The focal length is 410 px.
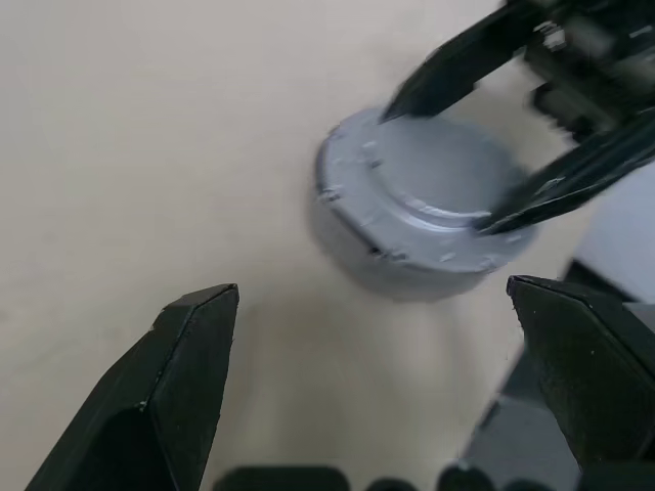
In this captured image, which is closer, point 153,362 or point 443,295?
point 153,362

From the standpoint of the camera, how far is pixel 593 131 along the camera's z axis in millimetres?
152

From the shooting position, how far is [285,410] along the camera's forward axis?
5.26 inches

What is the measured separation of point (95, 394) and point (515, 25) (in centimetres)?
19.2

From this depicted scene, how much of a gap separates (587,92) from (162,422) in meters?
0.170

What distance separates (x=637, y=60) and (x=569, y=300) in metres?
0.109

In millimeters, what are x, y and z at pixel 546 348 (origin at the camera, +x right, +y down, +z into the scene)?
(46, 21, 84)

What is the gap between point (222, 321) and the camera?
0.296ft

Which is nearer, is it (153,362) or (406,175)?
(153,362)

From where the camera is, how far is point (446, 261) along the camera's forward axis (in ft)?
0.454

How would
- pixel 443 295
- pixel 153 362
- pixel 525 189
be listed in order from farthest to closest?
1. pixel 443 295
2. pixel 525 189
3. pixel 153 362

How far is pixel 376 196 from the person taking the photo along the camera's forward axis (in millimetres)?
150

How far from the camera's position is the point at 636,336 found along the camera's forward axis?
0.066 meters

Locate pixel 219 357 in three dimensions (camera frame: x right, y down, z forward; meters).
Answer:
(-0.023, 0.024, 0.086)

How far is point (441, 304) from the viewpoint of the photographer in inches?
6.70

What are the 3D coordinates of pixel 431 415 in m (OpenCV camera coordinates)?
(0.037, 0.061, 0.145)

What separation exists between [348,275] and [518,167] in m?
0.082

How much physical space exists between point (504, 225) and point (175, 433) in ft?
0.397

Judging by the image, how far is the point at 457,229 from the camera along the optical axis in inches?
5.72

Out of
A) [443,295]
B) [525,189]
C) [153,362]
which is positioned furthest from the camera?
[443,295]

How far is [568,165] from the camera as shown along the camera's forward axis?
13.0 cm
